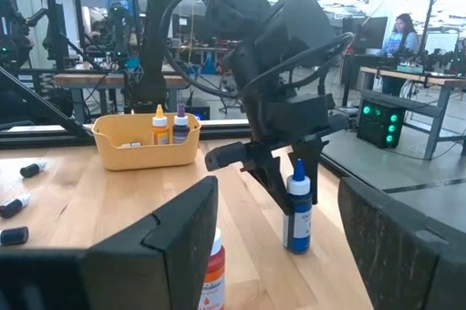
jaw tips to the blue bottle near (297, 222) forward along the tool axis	21 cm
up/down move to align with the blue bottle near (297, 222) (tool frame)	16 cm down
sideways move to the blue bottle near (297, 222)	5 cm right
